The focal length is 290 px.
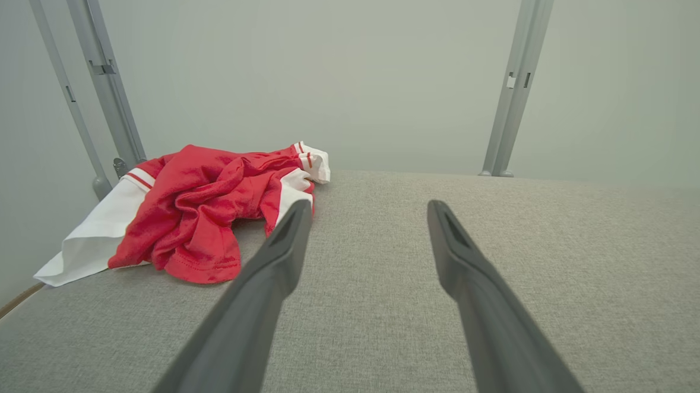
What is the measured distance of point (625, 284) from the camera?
9.98 inches

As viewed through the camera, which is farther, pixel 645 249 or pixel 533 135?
pixel 533 135

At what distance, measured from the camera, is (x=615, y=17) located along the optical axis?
60.3 centimetres

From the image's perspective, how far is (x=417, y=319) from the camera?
0.758 ft

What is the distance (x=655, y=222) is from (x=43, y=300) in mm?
683

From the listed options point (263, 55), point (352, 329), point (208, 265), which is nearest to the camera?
point (352, 329)

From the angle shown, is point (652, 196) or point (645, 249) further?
point (652, 196)

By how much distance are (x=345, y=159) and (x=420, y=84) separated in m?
0.273

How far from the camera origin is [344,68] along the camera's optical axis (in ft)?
2.276

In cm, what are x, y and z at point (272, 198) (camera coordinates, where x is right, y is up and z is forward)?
(-8.5, -0.2, 32.4)

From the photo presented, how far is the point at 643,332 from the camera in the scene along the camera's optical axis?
21.3 cm

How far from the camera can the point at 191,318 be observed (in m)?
0.237

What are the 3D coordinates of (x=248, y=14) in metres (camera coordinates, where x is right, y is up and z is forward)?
(-0.228, 0.411, 0.648)

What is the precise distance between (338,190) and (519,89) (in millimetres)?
579

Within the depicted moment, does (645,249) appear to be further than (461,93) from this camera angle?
No

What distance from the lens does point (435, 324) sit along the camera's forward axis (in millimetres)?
227

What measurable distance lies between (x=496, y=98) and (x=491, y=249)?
55.1cm

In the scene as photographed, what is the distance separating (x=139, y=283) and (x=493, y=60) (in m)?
0.773

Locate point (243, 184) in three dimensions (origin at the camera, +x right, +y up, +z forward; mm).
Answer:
(-114, 13, 315)

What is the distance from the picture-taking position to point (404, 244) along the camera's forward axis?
1.002 ft

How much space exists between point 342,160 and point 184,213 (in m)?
0.557

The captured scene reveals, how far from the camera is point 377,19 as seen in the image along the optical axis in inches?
25.10

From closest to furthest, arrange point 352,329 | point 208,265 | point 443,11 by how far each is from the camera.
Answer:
point 352,329
point 208,265
point 443,11
